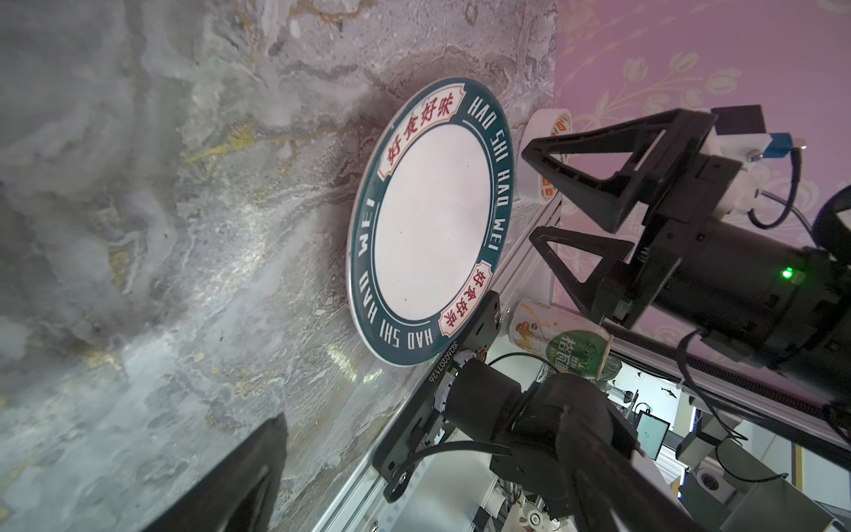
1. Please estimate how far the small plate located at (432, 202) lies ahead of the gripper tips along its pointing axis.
The remaining forward travel before the fingers are even with the small plate located at (432, 202) is 13.8 cm.
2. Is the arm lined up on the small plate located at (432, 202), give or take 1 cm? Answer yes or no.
No
